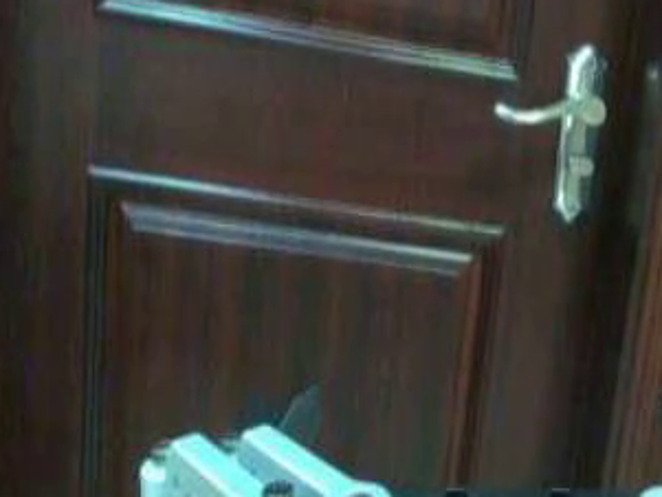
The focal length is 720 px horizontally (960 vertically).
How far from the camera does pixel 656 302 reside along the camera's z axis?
0.653 metres

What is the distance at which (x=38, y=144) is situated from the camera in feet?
2.550

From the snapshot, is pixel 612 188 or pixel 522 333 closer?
pixel 612 188

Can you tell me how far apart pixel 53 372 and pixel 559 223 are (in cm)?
55.8

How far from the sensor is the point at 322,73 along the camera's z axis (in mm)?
743

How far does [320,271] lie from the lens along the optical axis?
787 mm

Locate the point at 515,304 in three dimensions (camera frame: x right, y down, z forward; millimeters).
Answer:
(207, 47, 778)

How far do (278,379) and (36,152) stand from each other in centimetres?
30.3

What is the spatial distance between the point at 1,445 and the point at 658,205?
0.717m

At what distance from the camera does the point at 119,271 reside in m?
0.802

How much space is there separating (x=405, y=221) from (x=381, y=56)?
13.5cm

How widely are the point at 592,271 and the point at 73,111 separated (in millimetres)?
559

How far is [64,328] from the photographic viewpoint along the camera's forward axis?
2.683ft

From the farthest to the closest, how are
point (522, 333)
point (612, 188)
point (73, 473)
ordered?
point (73, 473) > point (522, 333) > point (612, 188)

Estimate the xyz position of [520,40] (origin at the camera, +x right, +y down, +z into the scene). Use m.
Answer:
(0.200, -0.164, 0.720)

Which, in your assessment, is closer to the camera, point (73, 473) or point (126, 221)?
point (126, 221)

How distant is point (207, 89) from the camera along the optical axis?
755mm

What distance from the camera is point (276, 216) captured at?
777 millimetres

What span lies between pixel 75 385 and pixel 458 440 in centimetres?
41.9

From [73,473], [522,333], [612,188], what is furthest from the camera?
[73,473]

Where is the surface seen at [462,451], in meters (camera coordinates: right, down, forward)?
(0.154, 0.175, 0.818)

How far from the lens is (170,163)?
2.538 feet
